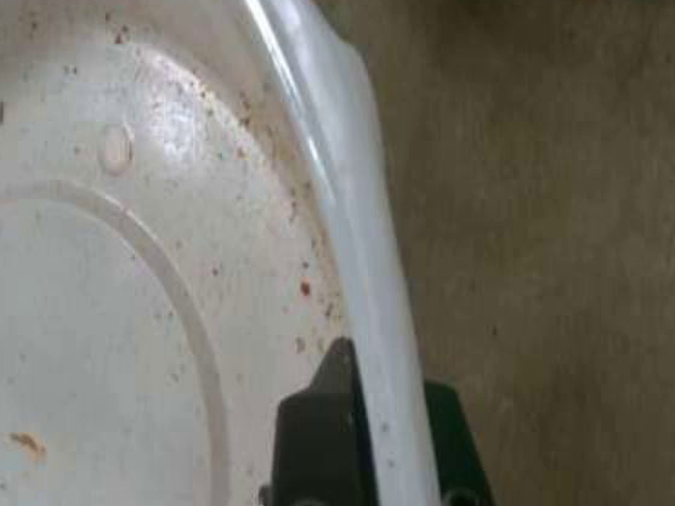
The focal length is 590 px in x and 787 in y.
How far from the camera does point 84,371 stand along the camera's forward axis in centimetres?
18.1

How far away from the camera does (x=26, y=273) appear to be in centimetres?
18.5

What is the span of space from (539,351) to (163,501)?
1.855ft

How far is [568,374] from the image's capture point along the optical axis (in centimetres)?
65.8

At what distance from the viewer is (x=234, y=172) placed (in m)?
0.17

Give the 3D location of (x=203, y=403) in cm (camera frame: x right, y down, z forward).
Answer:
(-4.0, 3.4, 17.5)

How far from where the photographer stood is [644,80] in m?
0.63

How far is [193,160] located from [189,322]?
0.04 metres

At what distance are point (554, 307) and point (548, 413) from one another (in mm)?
89

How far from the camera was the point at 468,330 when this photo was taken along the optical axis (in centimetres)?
69.4

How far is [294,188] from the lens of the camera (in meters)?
0.17

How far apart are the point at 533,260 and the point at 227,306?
0.55 metres

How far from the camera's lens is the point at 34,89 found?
7.27 inches

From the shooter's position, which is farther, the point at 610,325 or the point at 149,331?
the point at 610,325

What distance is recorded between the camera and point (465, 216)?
0.69m

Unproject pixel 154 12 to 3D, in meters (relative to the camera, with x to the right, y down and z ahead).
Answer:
(-0.051, -0.050, 0.170)

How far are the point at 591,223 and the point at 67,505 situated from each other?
0.59 meters

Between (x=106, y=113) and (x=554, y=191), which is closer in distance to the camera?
(x=106, y=113)

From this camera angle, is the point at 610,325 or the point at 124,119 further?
the point at 610,325

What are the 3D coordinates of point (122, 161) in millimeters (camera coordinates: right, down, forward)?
(-65, -21, 181)

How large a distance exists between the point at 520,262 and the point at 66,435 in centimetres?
57.2
